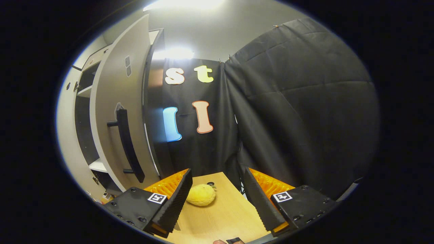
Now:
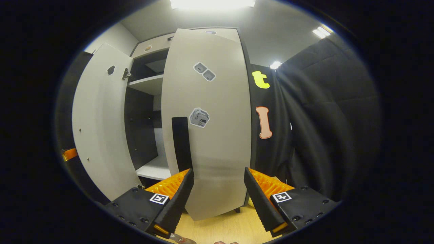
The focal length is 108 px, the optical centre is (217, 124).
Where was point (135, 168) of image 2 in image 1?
[88, 163]
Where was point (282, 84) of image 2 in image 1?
[228, 77]
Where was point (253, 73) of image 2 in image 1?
[197, 68]
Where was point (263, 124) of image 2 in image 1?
[201, 118]
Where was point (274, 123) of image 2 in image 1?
[218, 117]
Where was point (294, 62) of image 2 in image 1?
[241, 53]
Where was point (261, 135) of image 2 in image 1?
[198, 130]
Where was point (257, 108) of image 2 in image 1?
[194, 103]
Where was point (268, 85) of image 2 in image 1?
[211, 79]
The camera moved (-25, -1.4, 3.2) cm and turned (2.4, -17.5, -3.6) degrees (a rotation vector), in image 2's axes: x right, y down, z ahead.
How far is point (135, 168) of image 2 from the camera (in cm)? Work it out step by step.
In image 1: (88, 163)
Lens distortion: too large to triangulate
Depth by eye ≈ 32.1 cm
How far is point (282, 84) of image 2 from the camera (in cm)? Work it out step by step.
In image 1: (228, 77)
Lens distortion: too large to triangulate
Depth by eye ≈ 97.0 cm
